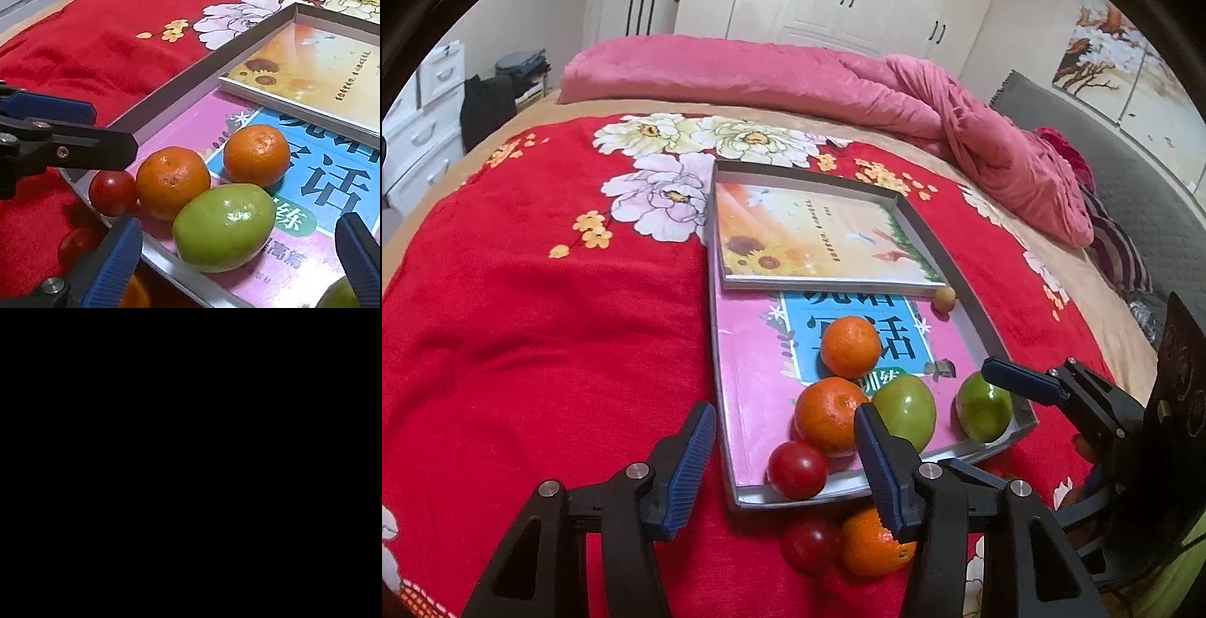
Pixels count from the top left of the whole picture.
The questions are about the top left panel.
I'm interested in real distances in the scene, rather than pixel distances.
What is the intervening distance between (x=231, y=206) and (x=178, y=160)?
4.1cm

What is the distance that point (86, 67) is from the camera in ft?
1.091

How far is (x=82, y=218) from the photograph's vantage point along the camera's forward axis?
0.651ft

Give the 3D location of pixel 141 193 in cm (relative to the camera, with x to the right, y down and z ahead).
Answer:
(-2.6, 2.1, 17.4)

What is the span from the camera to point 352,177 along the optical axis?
0.185 meters

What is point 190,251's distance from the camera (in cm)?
14.3

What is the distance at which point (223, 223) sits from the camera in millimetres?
142

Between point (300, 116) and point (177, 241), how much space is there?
5.34 inches

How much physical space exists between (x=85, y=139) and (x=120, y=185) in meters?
0.049

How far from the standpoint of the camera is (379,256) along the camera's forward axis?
79 mm

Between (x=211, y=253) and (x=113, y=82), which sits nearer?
(x=211, y=253)

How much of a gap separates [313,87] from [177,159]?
0.442 feet

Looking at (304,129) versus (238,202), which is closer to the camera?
(238,202)

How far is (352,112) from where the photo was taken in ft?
0.695

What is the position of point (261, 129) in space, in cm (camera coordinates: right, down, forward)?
(4.1, -1.4, 18.4)

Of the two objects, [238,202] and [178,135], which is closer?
[238,202]

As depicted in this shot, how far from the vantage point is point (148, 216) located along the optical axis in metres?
0.188
